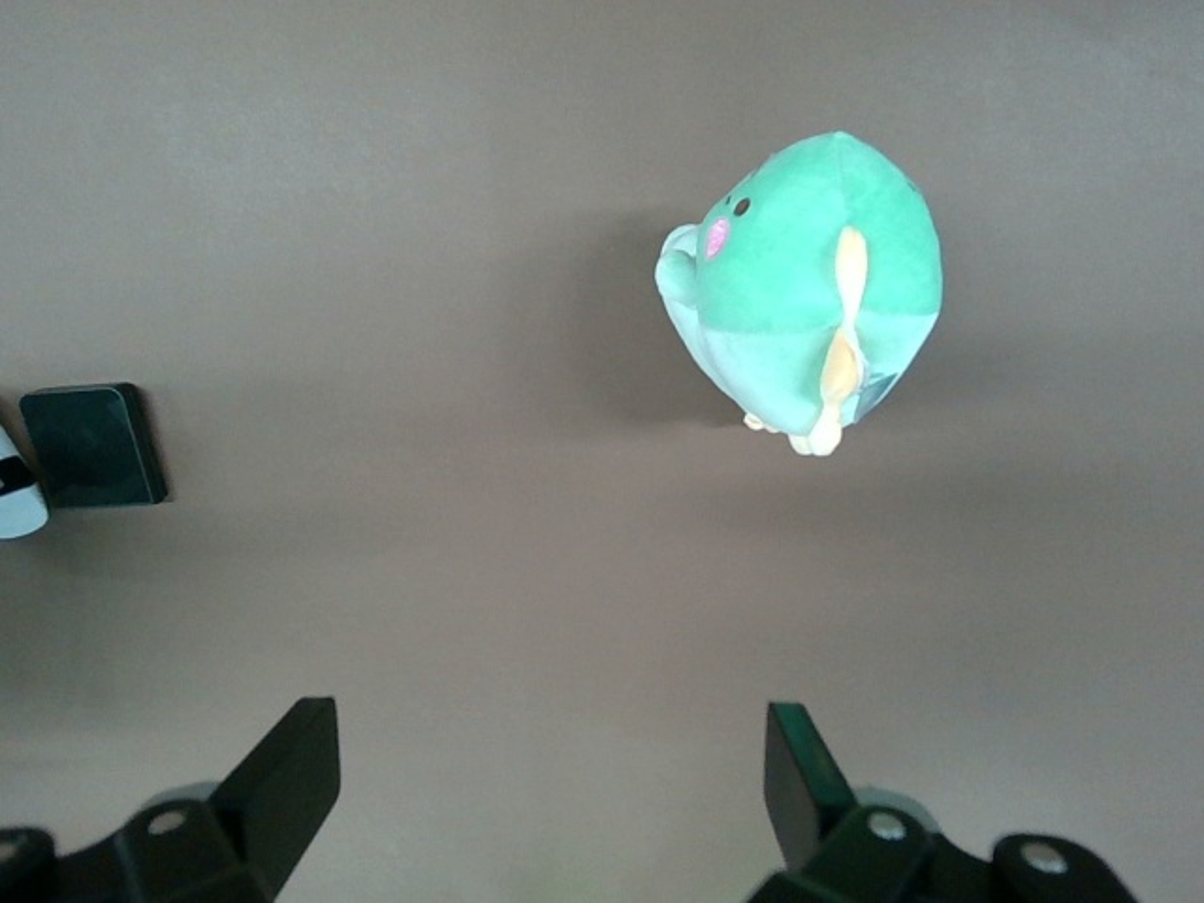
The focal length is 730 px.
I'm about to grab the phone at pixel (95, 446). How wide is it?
3.1 inches
